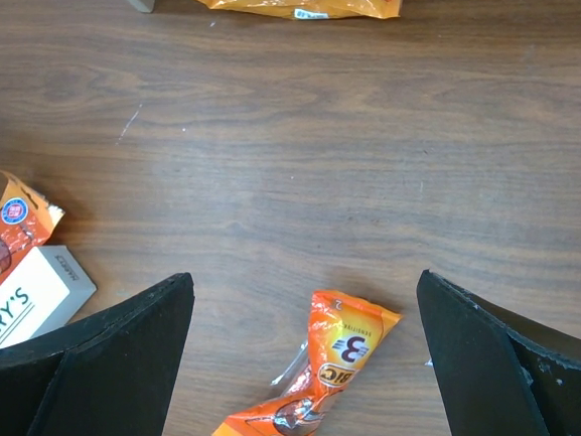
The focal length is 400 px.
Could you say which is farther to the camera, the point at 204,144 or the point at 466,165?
the point at 204,144

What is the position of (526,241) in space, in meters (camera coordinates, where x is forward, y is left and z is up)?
(0.286, -0.176, -0.017)

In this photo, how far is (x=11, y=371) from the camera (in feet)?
0.20

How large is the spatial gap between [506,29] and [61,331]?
346 mm

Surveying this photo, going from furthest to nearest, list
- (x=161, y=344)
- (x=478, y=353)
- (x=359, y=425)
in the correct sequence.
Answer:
(x=359, y=425) > (x=161, y=344) > (x=478, y=353)

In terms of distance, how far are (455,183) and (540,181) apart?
0.198 ft

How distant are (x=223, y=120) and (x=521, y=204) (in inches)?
10.01

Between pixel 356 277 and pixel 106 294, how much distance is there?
0.24 m

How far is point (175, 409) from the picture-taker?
35.4 cm

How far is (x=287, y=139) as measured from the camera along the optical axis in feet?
1.12

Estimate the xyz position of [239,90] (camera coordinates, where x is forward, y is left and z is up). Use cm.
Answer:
(35.5, 4.5, 11.2)

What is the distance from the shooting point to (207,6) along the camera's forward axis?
33.2 centimetres

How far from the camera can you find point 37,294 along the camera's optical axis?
14.09 inches

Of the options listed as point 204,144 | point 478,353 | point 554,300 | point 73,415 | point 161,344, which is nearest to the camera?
point 73,415

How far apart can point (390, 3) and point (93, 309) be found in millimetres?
369

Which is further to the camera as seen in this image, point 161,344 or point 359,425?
point 359,425

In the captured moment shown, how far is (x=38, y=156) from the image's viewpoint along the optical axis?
1.342 ft

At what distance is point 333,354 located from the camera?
276mm

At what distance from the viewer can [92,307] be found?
1.252ft

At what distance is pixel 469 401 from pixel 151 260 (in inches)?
12.63

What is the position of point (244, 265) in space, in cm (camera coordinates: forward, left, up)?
(34.4, 4.0, -4.1)

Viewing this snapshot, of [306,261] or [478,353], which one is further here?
[306,261]

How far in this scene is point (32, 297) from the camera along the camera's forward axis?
1.178 feet
